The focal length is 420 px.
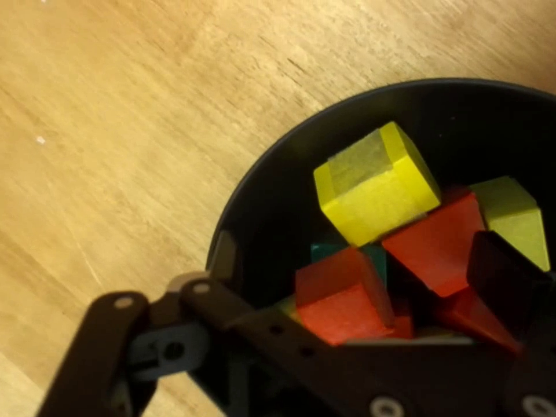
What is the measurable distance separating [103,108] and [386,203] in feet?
0.541

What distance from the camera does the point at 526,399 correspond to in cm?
6.9

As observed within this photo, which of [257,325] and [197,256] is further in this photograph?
[197,256]

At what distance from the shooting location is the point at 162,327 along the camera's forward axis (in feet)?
0.356

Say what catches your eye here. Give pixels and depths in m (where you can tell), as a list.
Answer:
- yellow block (378, 189): 0.158 m
- yellow-green block (519, 229): 0.161 m
- red block (435, 243): 0.164 m
- teal block (322, 251)

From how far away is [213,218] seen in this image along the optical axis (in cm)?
23.4

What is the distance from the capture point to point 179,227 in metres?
0.240

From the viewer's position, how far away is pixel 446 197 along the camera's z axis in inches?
6.68

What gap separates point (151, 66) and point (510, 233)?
18.7 cm

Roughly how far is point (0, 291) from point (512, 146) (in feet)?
1.004

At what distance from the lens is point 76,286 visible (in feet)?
0.867

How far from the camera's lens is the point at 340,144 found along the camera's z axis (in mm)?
171

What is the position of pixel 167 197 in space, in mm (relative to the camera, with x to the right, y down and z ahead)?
(-61, -6, 238)

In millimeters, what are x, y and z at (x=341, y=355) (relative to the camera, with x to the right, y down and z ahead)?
(12, 28, 81)

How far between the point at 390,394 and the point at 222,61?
185mm

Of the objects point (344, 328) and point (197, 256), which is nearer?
point (344, 328)

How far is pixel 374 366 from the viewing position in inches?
3.34

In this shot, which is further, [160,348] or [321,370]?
[160,348]
